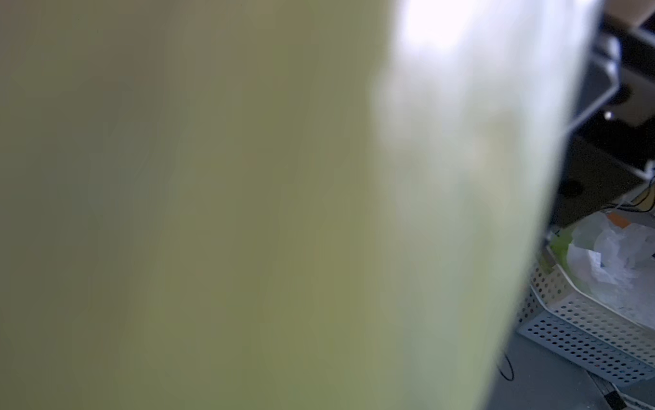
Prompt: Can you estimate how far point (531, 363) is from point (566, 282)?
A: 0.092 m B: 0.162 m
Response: B

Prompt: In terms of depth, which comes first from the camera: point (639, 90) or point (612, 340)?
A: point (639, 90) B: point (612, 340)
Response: A

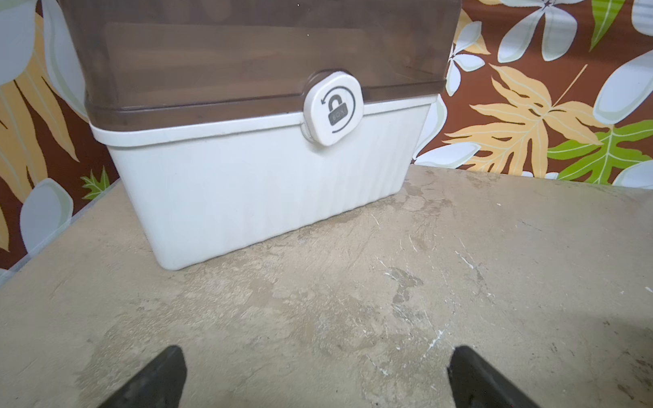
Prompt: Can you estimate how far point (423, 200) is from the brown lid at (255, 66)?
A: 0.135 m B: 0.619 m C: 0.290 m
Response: C

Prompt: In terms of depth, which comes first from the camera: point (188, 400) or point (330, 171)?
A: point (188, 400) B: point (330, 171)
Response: A

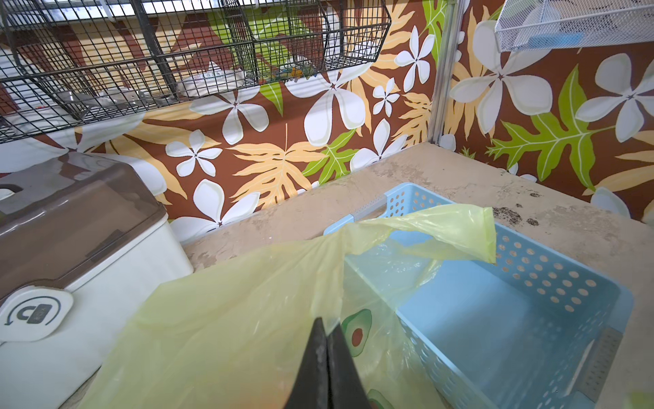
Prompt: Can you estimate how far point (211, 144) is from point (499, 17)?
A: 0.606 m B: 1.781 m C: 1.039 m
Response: A

